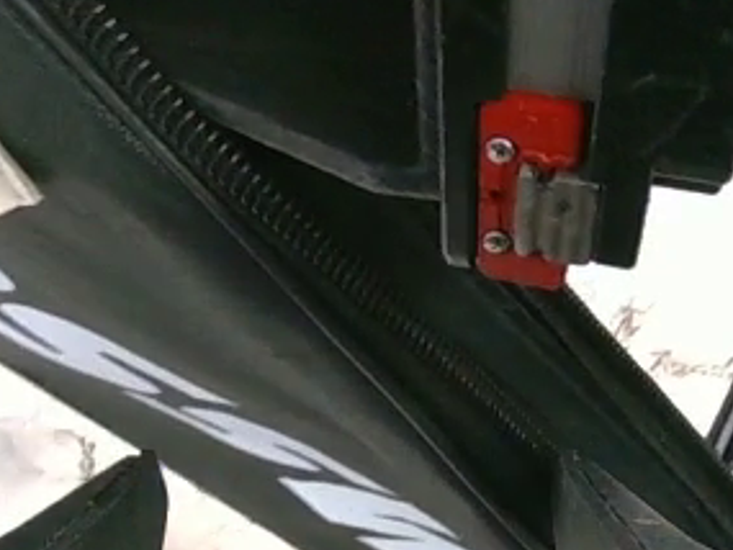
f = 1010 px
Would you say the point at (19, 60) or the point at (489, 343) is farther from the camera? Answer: the point at (489, 343)
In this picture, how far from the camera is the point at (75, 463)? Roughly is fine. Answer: 31 cm
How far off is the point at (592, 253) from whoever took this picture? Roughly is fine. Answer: 8 cm
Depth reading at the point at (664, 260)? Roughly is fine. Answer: 44 cm
